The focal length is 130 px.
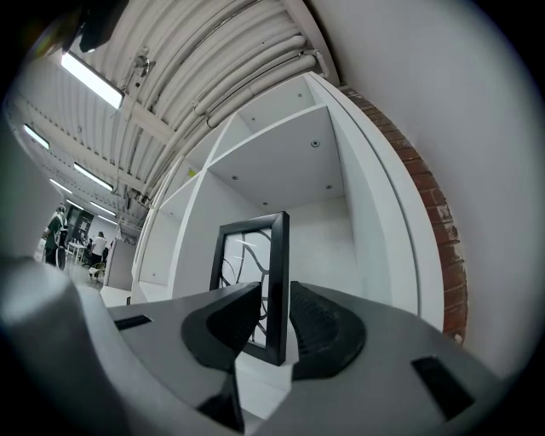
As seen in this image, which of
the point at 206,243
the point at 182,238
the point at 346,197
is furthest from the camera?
the point at 346,197

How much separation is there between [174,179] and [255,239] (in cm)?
64.1

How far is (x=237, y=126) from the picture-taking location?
0.369 metres

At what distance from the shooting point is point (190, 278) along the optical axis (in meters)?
0.186

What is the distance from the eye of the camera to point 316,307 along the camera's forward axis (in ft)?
0.214

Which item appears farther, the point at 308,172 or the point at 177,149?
the point at 177,149

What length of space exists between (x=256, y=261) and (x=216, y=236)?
0.157 metres

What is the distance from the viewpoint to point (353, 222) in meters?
0.212

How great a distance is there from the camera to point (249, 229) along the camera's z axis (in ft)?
0.494

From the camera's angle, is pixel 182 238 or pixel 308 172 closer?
pixel 182 238

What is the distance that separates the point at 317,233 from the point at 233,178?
24.5 centimetres

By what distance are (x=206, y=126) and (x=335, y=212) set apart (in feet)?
4.166

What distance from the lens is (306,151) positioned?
0.206m

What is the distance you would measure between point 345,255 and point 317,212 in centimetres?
13.3

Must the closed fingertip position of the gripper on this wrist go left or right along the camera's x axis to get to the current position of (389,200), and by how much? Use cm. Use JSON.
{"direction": "right", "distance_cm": 7.9}

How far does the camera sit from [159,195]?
1.567ft

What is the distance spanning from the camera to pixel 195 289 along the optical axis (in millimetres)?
188

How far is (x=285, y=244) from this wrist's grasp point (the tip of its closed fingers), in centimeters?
3.9

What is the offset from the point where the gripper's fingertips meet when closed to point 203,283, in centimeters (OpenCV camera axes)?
(-12.1, 6.9, 9.6)

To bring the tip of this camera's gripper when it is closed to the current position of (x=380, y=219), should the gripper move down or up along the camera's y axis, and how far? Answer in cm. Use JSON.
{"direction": "up", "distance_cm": 5.2}

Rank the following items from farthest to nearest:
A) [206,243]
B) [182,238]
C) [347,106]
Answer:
[206,243] → [182,238] → [347,106]

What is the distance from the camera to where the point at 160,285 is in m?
0.391

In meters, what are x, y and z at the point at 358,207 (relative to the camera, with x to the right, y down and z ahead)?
(0.105, -0.012, 0.141)

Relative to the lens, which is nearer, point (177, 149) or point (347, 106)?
point (347, 106)

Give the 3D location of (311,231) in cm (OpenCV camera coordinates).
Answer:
(10.0, 3.6, 32.8)

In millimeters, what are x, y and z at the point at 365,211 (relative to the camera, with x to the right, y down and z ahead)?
(85, -5, 103)

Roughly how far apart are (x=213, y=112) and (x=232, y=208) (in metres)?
1.166
